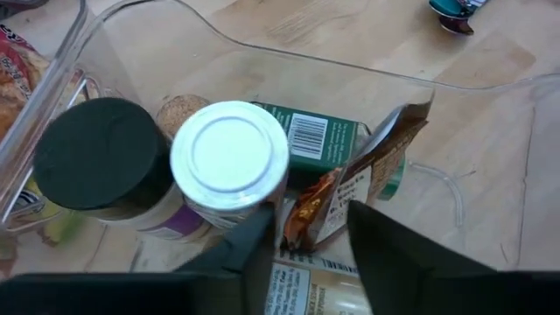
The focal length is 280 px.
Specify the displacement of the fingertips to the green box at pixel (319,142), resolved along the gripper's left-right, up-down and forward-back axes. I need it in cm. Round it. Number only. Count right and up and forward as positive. [+1, +0, +8]
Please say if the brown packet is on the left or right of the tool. right
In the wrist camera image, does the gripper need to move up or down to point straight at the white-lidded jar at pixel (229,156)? up
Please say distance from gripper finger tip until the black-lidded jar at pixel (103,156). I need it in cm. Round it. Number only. 8
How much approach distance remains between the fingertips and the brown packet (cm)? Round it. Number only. 2
